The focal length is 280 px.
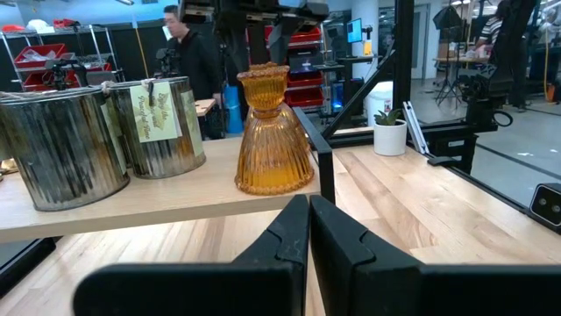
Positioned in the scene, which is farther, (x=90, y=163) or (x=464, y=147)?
(x=464, y=147)

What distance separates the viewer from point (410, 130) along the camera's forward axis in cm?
71.2

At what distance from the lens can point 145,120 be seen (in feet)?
0.84

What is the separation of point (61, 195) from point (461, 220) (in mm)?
480

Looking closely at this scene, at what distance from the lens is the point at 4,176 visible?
0.34 metres

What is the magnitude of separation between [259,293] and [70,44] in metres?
4.05

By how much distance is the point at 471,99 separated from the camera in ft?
2.38

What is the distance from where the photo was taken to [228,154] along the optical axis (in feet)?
1.06

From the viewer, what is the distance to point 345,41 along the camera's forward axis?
3.46 m

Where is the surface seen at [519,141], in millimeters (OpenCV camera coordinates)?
(2320, -187, 2751)

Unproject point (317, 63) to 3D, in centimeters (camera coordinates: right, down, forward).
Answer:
(39.8, -110.6, 322.8)

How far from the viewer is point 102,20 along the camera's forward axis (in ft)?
10.07

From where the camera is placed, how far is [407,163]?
2.087 ft

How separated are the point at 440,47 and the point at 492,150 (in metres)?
1.72

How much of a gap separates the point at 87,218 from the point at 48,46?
12.351 feet

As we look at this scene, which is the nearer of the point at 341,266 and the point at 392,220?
the point at 341,266
